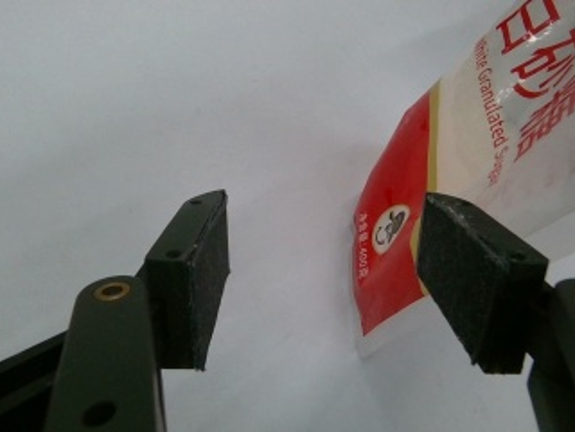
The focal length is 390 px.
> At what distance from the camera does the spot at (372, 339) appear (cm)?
15.4cm
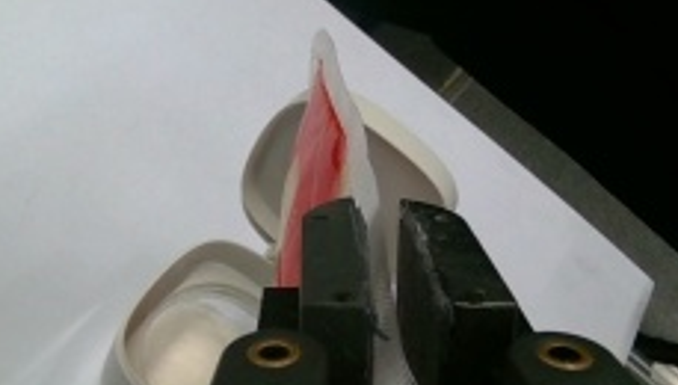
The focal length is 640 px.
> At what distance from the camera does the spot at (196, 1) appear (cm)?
46.4cm
